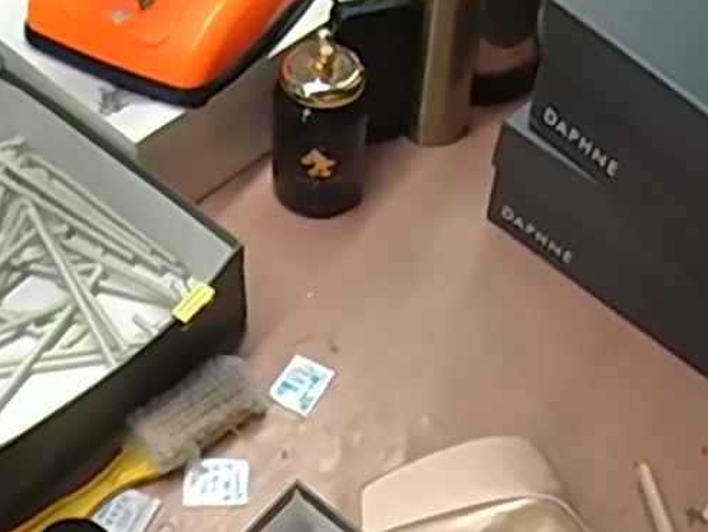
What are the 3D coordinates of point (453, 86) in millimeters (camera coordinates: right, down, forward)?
(89, -161, 925)

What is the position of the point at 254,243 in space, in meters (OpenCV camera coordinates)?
(-0.082, -0.018, 0.847)

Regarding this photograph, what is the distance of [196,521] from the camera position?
0.713 metres

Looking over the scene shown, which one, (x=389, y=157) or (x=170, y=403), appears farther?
(x=389, y=157)

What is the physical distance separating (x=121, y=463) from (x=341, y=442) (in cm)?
15.8

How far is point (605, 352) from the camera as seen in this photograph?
818 mm

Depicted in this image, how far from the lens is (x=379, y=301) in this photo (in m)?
0.850

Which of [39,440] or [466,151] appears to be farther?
[466,151]

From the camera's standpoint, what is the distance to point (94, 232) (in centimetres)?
84.9

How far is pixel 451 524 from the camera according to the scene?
647 mm

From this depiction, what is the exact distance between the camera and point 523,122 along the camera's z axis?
0.794 meters

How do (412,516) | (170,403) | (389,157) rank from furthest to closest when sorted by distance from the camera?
(389,157) → (170,403) → (412,516)

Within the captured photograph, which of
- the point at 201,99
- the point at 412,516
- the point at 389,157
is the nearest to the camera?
the point at 412,516

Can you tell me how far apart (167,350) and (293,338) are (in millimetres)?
120

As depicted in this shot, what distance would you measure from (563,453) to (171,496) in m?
0.287

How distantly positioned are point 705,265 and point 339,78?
30.7 centimetres

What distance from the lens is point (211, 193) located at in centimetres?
85.8

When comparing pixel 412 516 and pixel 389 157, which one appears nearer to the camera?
pixel 412 516

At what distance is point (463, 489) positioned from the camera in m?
0.665

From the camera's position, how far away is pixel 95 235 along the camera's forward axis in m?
0.848

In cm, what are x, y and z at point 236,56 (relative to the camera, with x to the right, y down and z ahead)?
(-9.5, -16.8, 81.9)

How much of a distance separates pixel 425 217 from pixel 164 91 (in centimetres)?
25.2

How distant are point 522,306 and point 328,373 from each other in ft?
0.570
